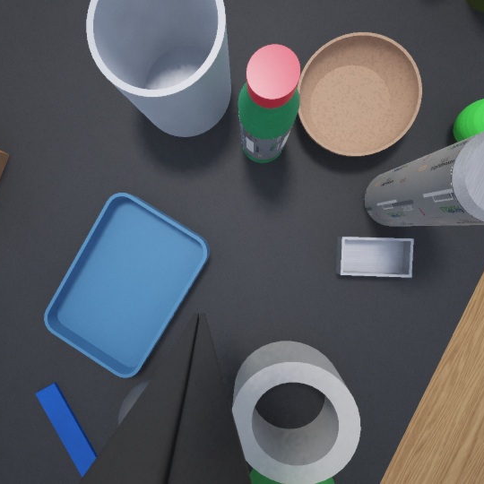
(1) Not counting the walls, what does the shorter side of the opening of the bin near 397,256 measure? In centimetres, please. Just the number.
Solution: 3.2
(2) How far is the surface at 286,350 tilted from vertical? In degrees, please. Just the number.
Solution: 0
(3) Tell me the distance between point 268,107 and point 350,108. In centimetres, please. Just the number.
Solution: 14.8
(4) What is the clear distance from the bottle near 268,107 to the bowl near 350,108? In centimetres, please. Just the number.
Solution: 1.2
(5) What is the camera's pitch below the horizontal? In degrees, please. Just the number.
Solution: 87
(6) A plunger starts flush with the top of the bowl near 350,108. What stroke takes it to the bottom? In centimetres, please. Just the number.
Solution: 2.2
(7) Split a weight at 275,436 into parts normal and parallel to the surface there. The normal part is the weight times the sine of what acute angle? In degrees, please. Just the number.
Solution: 0
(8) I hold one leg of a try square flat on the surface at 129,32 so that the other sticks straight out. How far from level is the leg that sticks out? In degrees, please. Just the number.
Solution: 1
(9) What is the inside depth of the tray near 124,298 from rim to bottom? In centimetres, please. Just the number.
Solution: 1.6
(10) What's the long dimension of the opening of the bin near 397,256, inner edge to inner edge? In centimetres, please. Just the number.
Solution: 6.0
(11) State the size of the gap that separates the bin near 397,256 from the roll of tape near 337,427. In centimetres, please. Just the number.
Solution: 8.0
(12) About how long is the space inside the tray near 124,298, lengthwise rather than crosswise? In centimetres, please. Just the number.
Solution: 16.0
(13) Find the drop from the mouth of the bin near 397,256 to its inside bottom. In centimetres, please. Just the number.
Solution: 1.3
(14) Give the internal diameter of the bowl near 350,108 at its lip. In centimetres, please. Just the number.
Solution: 10.2
